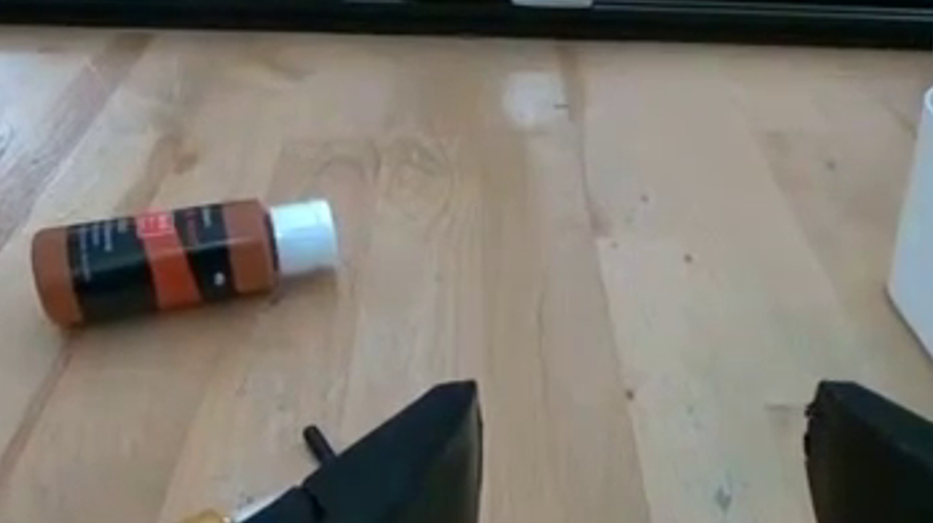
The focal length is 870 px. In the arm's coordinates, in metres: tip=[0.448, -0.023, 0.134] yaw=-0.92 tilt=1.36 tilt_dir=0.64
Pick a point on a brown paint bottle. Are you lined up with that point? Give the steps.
Brown paint bottle: at (178, 258)
Going straight down, the gripper lands: below the picture
Error right in the picture: about -0.135 m
Error up in the picture: about 0.167 m
Picture right, in the arm's axes = (cos(yaw), sin(yaw)) = (cos(-0.92), sin(-0.92)) = (0.606, -0.796)
Picture up, in the arm's axes = (-sin(yaw), cos(yaw)) = (0.796, 0.606)
Move = error right * picture right + error up * picture up = -0.135 * (0.606, -0.796) + 0.167 * (0.796, 0.606) = (0.051, 0.209) m
Target = tip + move = (0.448, -0.023) + (0.051, 0.209) = (0.499, 0.186) m
Length of the move = sqrt(0.051^2 + 0.209^2) = 0.215 m
Lined up (within 0.02 m)? 0.215 >= 0.02, so no
